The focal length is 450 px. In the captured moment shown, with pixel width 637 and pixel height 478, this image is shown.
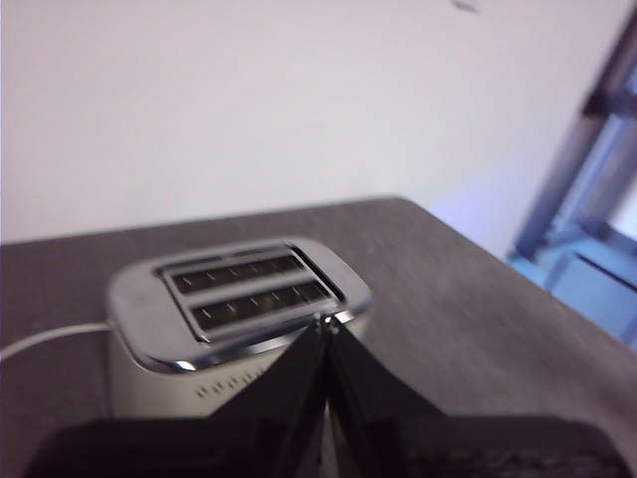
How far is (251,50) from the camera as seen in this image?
758 mm

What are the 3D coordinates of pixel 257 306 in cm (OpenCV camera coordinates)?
(-6.5, 6.3, 43.0)

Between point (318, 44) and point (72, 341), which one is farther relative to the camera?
point (318, 44)

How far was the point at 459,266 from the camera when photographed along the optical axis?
0.937 meters

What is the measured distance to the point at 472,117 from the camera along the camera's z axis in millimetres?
1151

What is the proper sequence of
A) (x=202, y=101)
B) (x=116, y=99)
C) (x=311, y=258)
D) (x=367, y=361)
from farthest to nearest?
(x=202, y=101) → (x=116, y=99) → (x=311, y=258) → (x=367, y=361)

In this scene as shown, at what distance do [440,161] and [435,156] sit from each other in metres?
0.028

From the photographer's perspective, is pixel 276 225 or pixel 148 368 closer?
pixel 148 368

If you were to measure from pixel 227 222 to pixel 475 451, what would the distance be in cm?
86.5

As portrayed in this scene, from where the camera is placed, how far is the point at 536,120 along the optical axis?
1.326m

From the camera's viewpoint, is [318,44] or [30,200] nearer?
[30,200]

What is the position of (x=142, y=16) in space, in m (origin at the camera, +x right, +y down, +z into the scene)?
(-0.260, -0.317, 0.645)

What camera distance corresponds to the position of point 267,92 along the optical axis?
81.4cm

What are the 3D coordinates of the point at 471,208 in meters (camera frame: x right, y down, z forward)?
(0.444, -0.095, 1.384)

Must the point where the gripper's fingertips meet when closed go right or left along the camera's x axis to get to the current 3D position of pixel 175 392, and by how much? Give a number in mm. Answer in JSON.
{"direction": "left", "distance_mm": 120}

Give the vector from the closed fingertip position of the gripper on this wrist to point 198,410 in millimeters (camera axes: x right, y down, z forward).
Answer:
(-108, 118, 252)

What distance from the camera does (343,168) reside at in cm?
101.8

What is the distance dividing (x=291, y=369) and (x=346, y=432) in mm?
17

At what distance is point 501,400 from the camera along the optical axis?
0.641 m

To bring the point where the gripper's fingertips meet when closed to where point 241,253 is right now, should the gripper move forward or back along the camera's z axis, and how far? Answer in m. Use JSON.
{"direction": "forward", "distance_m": 0.372}

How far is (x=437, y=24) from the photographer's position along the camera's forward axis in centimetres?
93.6

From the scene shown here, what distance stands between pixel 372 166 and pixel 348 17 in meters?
0.340

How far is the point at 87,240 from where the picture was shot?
2.466ft

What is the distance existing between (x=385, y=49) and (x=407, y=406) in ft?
3.026

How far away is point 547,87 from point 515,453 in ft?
4.652

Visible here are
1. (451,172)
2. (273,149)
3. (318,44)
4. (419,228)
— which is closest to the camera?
(318,44)

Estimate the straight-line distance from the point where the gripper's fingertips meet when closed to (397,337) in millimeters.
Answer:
600
